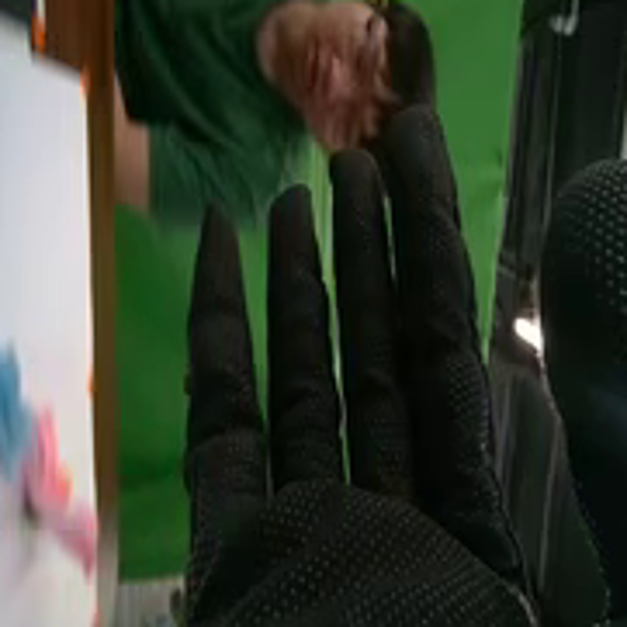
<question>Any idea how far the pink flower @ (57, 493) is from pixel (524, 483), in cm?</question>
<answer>256.5 centimetres</answer>
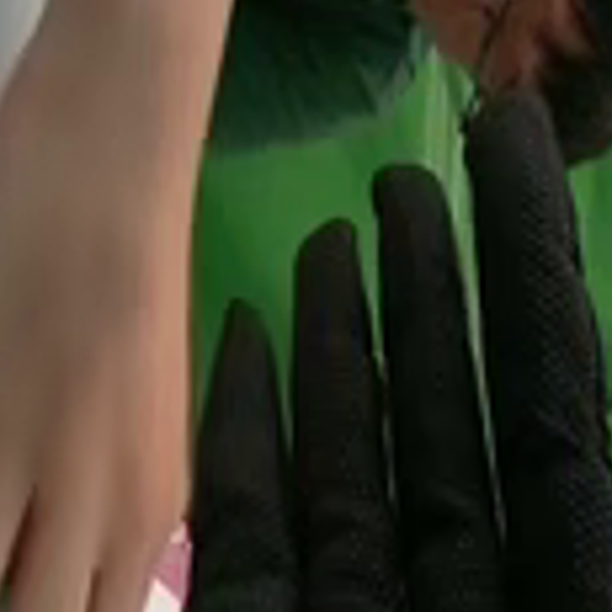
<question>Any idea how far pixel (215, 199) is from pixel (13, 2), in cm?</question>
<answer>116.4 centimetres</answer>
